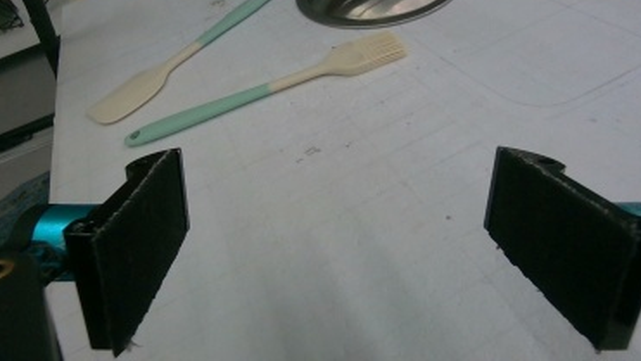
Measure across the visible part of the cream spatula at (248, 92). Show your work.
True size ≈ 19.6 cm
Edges: (134, 131), (399, 42)
Size in the image = √((399 - 134)² + (131 - 42)²) = 280 px
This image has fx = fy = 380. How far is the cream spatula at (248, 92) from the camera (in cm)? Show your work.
Depth = focal length · true size / size in the image = 380 · 19.6 / 280 = 26.6 cm
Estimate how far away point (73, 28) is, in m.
0.420
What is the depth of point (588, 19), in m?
0.247
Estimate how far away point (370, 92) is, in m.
0.245
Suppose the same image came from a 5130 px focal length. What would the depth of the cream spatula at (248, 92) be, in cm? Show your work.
Depth = focal length · true size / size in the image = 5130 · 19.6 / 280 = 359.1 cm
